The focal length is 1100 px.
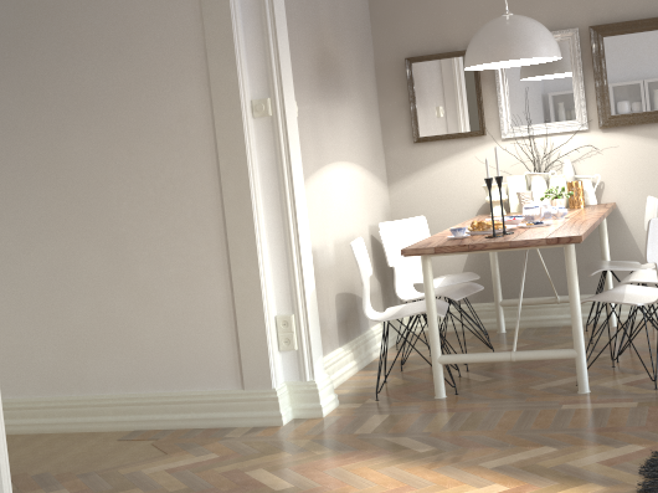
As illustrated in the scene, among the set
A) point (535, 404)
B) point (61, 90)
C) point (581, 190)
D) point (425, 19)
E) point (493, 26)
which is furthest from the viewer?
point (425, 19)

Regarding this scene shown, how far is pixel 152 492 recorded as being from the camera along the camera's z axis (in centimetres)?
435

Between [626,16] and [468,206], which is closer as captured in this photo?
[626,16]

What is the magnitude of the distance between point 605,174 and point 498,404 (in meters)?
2.26

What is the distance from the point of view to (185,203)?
17.2ft

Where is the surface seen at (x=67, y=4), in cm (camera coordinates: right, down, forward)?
(-127, -118, 535)

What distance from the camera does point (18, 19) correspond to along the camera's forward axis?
17.9 ft

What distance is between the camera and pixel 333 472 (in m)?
4.33

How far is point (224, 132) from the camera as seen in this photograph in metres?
5.14

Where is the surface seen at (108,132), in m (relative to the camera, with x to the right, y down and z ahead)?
(-1.07, -0.56, 5.35)

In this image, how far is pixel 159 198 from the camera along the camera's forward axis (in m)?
5.30

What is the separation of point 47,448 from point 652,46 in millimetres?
4167

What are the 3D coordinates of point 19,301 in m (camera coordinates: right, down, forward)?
(-1.56, 0.27, 5.62)

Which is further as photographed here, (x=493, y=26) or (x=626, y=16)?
(x=626, y=16)

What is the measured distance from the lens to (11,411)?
18.6 feet

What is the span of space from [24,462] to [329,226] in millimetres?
2046

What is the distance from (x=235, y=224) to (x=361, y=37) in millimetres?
2273

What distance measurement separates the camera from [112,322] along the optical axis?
546 centimetres

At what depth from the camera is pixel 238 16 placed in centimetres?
511

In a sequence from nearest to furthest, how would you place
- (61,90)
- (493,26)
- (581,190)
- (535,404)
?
(535,404)
(61,90)
(493,26)
(581,190)

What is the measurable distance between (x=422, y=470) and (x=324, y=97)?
8.64 ft

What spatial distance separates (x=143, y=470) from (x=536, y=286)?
10.5 ft

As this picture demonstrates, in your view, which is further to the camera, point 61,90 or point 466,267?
point 466,267
